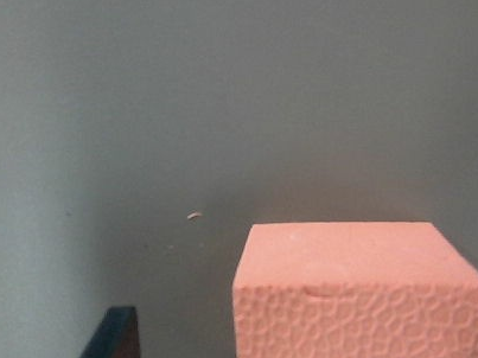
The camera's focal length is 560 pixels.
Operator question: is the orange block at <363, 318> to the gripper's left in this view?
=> no
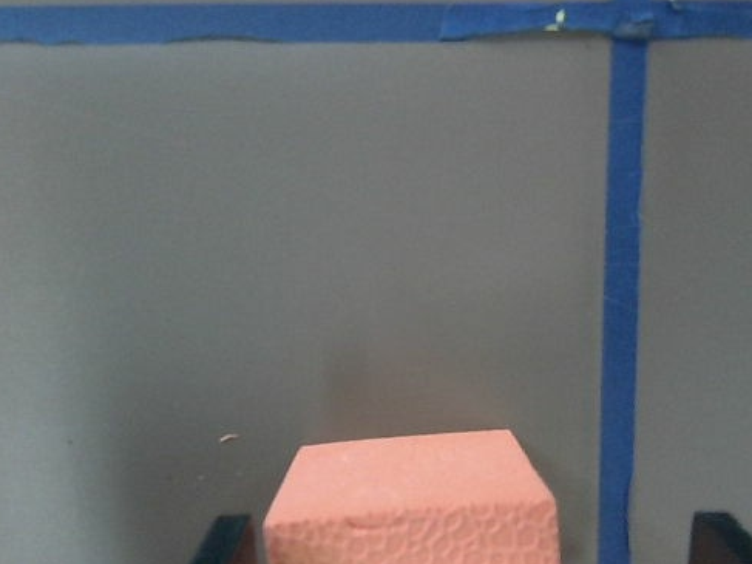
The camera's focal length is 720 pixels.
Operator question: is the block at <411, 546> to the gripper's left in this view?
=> yes
